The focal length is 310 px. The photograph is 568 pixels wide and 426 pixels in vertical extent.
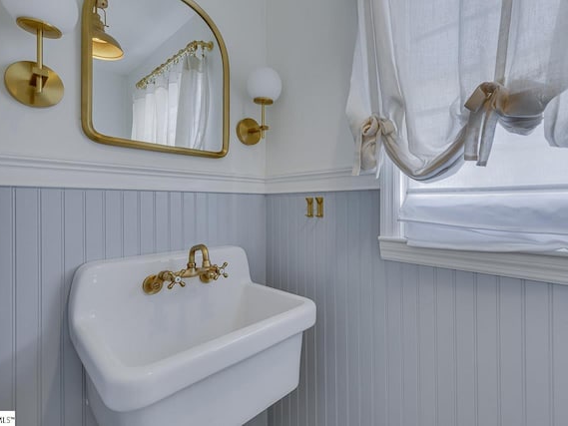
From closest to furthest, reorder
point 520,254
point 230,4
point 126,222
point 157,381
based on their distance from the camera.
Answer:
point 157,381 → point 520,254 → point 126,222 → point 230,4

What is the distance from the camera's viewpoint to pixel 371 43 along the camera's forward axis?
0.98m

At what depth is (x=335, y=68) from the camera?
1195mm

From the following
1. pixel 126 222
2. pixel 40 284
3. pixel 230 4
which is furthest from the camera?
pixel 230 4

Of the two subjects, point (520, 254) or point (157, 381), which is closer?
point (157, 381)

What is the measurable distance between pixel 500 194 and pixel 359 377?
30.7 inches

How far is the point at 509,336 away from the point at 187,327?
976mm

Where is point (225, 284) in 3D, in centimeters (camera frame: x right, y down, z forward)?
(-23, 28, 122)

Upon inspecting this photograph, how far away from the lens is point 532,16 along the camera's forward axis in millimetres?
653

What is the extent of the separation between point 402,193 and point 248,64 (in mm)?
943

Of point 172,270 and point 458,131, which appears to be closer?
point 458,131

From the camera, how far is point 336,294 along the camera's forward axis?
1197 mm

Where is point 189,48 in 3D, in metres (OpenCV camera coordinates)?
(-0.37, -0.65, 1.23)

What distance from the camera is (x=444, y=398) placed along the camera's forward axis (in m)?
0.91

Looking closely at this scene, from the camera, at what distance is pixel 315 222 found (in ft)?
4.16

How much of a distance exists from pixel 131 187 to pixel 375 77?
881 mm

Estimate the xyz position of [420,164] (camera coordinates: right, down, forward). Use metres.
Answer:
(0.38, -0.14, 0.87)

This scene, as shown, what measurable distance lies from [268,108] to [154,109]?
0.55m

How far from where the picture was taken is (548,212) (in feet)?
2.26

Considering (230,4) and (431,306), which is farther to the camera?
(230,4)

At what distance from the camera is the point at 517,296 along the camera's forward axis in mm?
777

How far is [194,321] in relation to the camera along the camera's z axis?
1.12m

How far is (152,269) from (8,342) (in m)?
0.39
